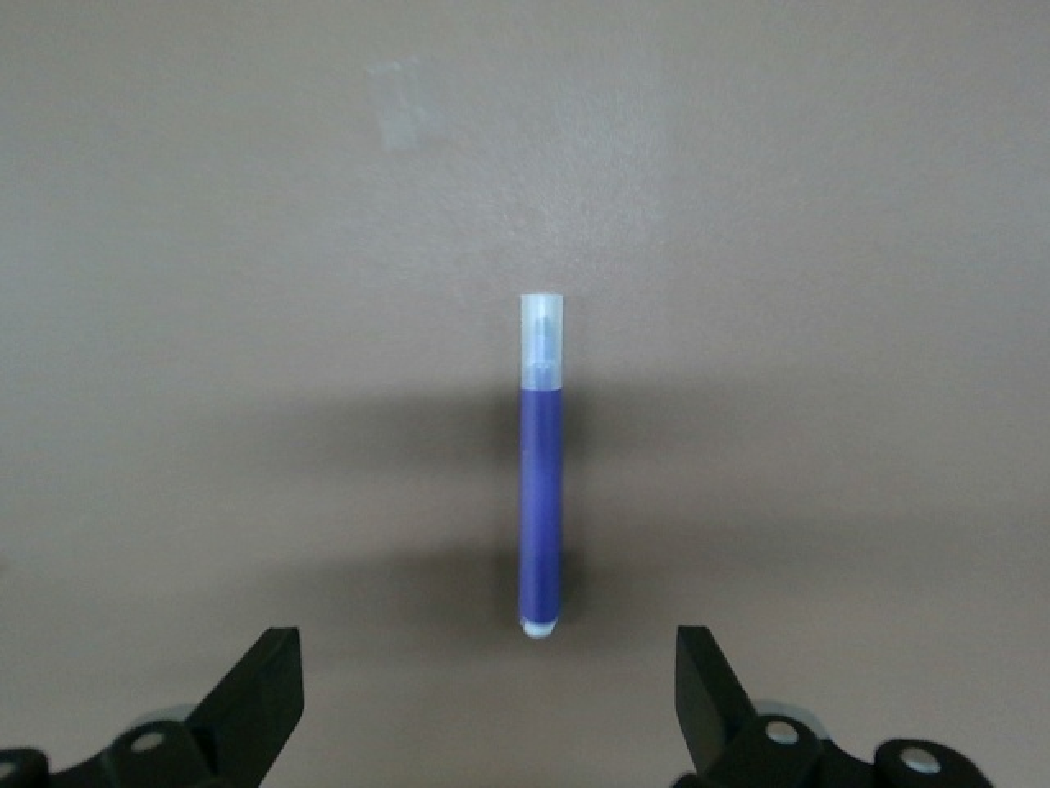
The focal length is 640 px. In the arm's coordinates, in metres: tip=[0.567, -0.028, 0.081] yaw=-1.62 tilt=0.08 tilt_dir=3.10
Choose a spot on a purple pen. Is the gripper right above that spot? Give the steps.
Purple pen: pixel (542, 488)
Where the gripper would land: (503, 523)
Gap right in the picture ≈ 0.015 m
Gap up in the picture ≈ 0.015 m
Picture right, in the arm's axes = (cos(yaw), sin(yaw)) = (cos(-1.62), sin(-1.62)) = (-0.049, -0.999)
Picture up, in the arm's axes = (-sin(yaw), cos(yaw)) = (0.999, -0.049)
Move = gap right × picture right + gap up × picture up = 0.015 × (-0.049, -0.999) + 0.015 × (0.999, -0.049) = (0.014, -0.016) m
Target = tip + move = (0.567, -0.028) + (0.014, -0.016) = (0.581, -0.044) m
Distance to move = √(0.014² + (-0.016)²) = 0.021 m
Lined up (within 0.02 m)? 0.021 ≥ 0.02, so no
